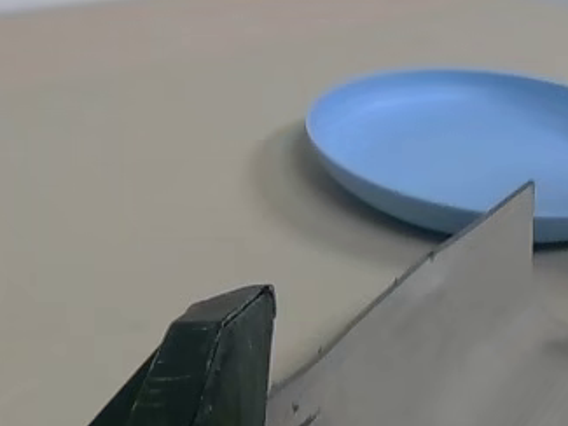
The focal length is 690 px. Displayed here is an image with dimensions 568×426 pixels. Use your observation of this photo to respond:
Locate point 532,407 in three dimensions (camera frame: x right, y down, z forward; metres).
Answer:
(0.078, 0.062, 0.209)

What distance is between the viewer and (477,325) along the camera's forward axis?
23.1 centimetres

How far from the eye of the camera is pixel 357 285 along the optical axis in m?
0.27

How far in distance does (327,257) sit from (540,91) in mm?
233

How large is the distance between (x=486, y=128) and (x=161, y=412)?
376 millimetres

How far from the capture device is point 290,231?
303mm

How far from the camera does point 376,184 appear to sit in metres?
0.30

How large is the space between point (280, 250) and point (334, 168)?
5.6 cm

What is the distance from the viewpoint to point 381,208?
1.019 ft

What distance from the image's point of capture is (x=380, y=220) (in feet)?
1.02

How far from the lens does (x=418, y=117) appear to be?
0.42m

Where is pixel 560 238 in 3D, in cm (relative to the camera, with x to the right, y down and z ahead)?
(11.7, 1.1, 28.0)

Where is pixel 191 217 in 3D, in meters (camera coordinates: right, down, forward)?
(-0.040, 0.002, 0.312)

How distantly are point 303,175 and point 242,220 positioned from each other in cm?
5.3

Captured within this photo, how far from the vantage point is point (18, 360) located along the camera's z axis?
9.35 inches

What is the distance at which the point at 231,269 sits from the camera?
27.7cm
